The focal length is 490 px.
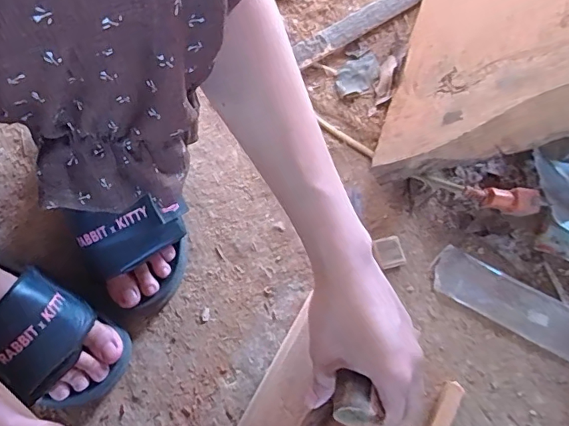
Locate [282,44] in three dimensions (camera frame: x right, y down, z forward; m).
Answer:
(-0.003, -0.116, 0.331)

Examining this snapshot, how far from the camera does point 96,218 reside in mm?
432

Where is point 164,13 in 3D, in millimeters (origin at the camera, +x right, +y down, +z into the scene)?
(-36, -60, 140)

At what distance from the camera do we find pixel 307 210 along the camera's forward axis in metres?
0.345

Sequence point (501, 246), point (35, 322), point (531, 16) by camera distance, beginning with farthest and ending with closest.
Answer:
point (501, 246)
point (531, 16)
point (35, 322)

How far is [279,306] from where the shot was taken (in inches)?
20.91

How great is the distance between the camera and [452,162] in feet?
1.628

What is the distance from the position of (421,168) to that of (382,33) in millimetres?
241

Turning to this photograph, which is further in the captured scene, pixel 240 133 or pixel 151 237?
pixel 151 237

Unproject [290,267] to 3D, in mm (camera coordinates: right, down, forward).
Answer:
(3, 60, 547)

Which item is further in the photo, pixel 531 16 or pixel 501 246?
pixel 501 246

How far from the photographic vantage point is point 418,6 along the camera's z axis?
69.2cm

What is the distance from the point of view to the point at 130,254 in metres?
0.445

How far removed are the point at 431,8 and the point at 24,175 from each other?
56.1 centimetres

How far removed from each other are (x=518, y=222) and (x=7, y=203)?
58.4 cm

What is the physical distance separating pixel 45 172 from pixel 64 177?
0.40 inches

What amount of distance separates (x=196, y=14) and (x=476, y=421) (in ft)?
1.680

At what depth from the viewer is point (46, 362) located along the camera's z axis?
405 mm

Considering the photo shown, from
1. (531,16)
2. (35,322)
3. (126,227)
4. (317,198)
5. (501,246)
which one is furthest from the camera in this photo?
(501,246)

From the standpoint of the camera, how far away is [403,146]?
555 mm

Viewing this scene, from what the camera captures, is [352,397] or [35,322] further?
[35,322]

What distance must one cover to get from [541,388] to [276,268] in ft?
0.955

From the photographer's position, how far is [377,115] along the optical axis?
0.628 m
